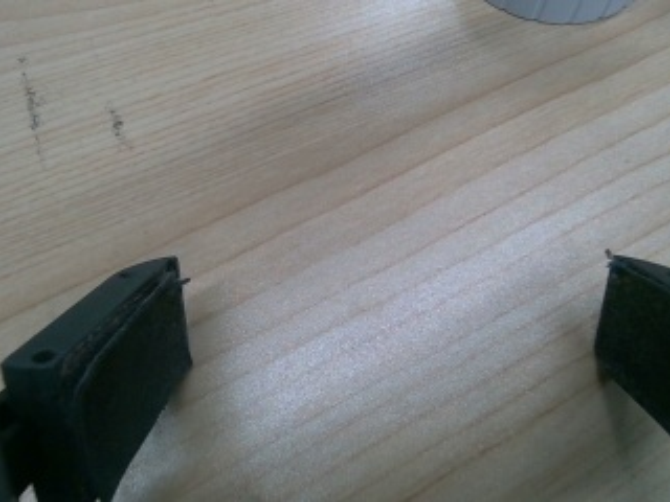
distance point (59, 325) to point (398, 189) (cm):
7.9
point (246, 174) z-depth (cm):
11.7
distance from camera to point (91, 42) (cm):
13.8
